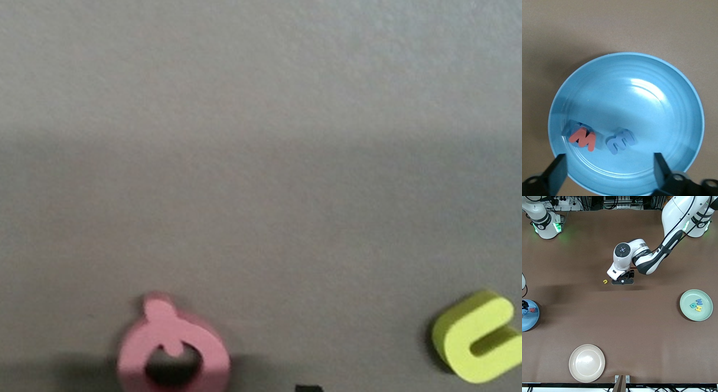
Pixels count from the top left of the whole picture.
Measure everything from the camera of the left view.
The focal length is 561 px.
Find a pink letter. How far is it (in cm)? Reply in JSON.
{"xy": [171, 361], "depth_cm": 17.1}
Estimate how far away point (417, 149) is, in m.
0.160
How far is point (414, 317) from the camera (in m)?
0.171
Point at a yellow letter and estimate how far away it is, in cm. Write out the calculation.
Location: (483, 337)
Edges: (458, 301), (501, 375)
Size in the image = √((501 - 458)² + (375 - 301)²) = 86 px
Real size ≈ 2.5 cm
Distance = focal length · real size / size in the image = 561 · 2.5 / 86 = 16.3 cm
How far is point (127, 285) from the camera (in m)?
0.166
